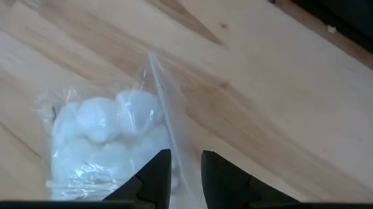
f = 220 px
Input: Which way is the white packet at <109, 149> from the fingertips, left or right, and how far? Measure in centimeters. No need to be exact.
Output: Left 5 cm
